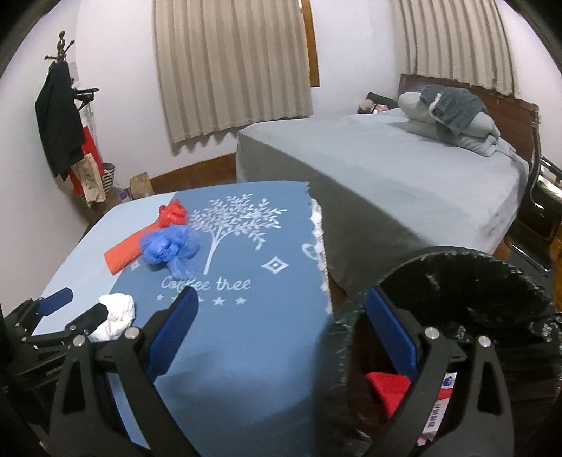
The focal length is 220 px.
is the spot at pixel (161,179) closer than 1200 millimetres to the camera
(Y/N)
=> N.
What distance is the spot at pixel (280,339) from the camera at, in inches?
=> Around 8 inches.
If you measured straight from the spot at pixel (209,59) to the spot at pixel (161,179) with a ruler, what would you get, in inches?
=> Around 51 inches.
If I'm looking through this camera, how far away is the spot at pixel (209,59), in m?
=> Around 1.44 metres.
